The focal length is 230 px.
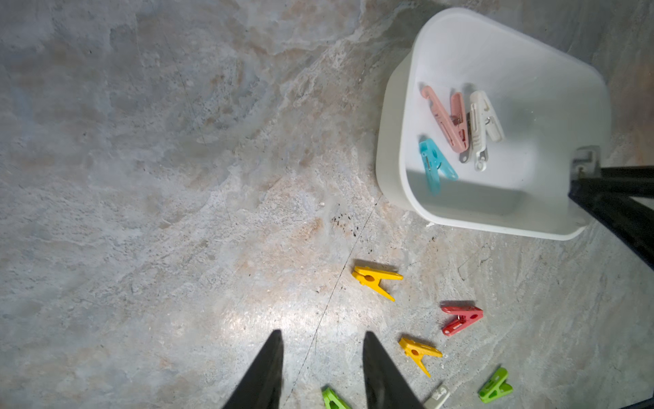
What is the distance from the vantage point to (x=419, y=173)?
0.26 metres

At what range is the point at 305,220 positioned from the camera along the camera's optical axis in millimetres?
229

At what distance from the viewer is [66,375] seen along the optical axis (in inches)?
7.34

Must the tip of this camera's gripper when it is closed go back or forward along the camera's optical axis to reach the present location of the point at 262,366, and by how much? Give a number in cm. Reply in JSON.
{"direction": "back", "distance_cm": 2.2}

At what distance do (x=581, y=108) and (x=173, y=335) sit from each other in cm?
47.2

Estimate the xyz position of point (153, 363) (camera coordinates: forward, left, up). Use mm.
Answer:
(202, 150, -128)

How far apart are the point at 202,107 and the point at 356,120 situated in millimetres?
144

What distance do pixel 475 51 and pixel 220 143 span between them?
252 mm

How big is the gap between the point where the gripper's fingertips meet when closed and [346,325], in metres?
0.17

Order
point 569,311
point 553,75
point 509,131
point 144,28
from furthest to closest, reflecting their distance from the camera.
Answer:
point 569,311 → point 509,131 → point 553,75 → point 144,28

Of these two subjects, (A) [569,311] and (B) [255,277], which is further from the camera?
(A) [569,311]

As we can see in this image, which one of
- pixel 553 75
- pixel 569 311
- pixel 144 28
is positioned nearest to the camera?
pixel 144 28

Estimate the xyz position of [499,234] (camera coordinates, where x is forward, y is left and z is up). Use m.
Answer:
(0.296, -0.230, -0.031)

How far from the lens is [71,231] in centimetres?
18.1

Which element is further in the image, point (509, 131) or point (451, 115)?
point (509, 131)

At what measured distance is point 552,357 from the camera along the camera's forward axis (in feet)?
1.11

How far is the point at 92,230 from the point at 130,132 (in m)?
0.08

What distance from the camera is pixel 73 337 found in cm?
18.6

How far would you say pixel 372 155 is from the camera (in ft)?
0.80

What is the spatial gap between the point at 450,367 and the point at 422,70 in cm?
33.3

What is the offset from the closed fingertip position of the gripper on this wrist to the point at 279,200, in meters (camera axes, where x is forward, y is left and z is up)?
(0.125, 0.042, 0.058)

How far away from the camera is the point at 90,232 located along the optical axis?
7.24 inches

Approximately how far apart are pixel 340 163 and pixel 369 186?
0.04m

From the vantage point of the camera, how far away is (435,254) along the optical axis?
0.27 meters

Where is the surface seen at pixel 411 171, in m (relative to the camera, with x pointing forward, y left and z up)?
(0.255, -0.099, 0.038)

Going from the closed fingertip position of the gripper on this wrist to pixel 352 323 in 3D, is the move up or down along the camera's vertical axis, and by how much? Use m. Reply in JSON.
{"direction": "down", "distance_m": 0.066}

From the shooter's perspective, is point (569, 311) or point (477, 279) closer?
point (477, 279)
